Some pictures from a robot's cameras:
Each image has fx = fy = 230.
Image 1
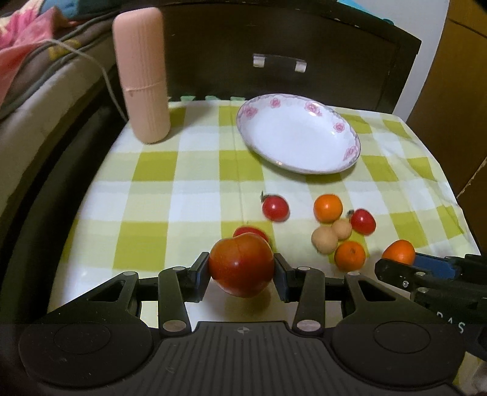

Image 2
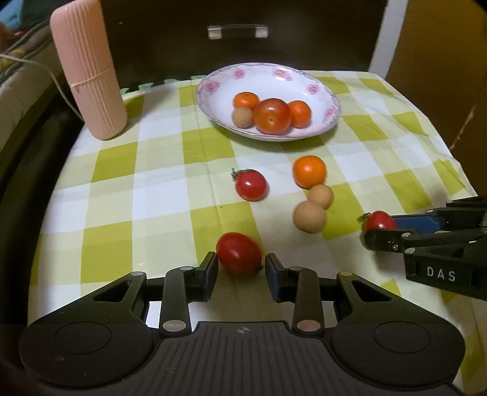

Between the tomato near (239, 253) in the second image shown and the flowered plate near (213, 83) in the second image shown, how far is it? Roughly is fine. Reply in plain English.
About 247 mm apart.
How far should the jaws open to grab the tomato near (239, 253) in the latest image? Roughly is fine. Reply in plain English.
Around 27 mm across.
